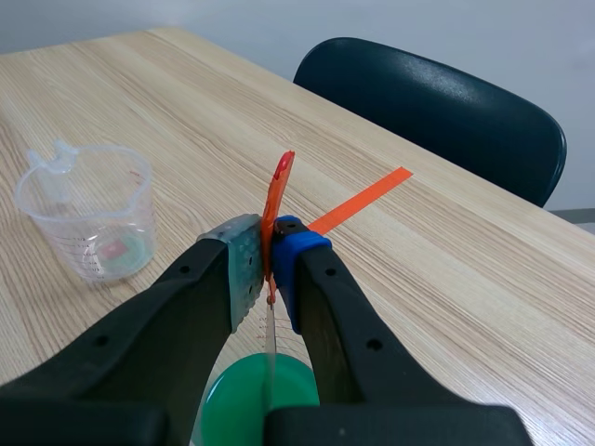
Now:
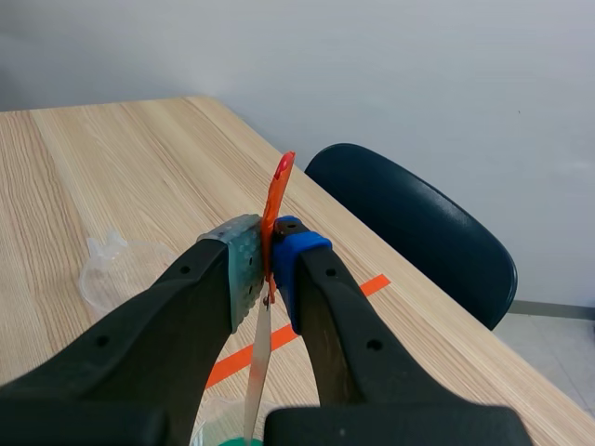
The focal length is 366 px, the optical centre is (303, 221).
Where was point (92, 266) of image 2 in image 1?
[34, 178]
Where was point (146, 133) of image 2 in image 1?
[105, 67]
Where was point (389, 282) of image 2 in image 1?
[411, 173]
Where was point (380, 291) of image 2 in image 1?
[402, 183]
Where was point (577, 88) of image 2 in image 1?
out of view
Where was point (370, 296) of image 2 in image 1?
[391, 191]
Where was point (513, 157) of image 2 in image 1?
[525, 45]
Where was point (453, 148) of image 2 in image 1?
[455, 45]
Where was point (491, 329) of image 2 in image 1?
[541, 208]
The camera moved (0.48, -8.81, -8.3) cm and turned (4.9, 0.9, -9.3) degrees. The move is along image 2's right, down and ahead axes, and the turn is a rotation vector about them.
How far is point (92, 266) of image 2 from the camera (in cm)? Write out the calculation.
Match in image 1: (34, 178)
Lens distortion: small
Without the rotation = (34, 178) rotated by (-4.9, -0.9, 9.3) degrees = (36, 166)
Shift in y = 166 − 266 = -100 px
Pixels from centre = 166 − 221 = -55 px
Depth = (focal length × move down − pixels from centre × move ahead) / shift = (366 × (-8.81) − (-55) × (-8.3)) / (-100) = (-3224.46 − 456.5) / (-100) = -3680.96 / (-100) = 36.8 cm
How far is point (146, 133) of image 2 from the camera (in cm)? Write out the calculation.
Match in image 1: (105, 67)
Lens distortion: small
Without the rotation = (105, 67) rotated by (-4.9, -0.9, 9.3) degrees = (129, 72)
Shift in y = 72 − 133 = -61 px
Pixels from centre = 72 − 221 = -149 px
Depth = (focal length × move down − pixels from centre × move ahead) / shift = (366 × (-8.81) − (-149) × (-8.3)) / (-61) = (-3224.46 − 1236.7) / (-61) = -4461.16 / (-61) = 73.1 cm
